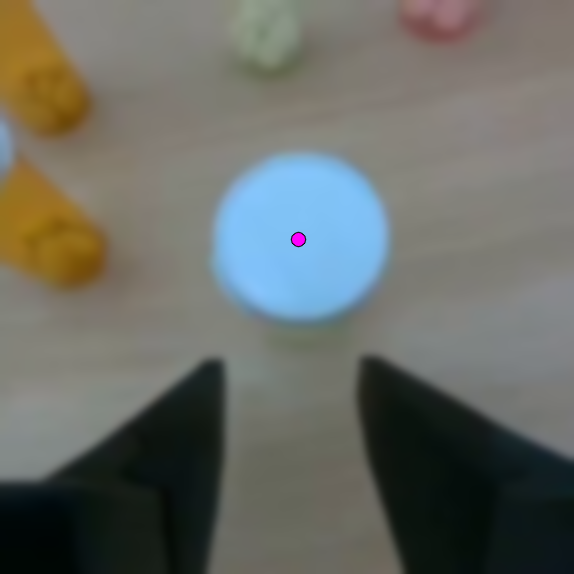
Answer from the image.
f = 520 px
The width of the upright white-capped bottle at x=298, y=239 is 26 mm.
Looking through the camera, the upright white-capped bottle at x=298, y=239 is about 78 mm away.
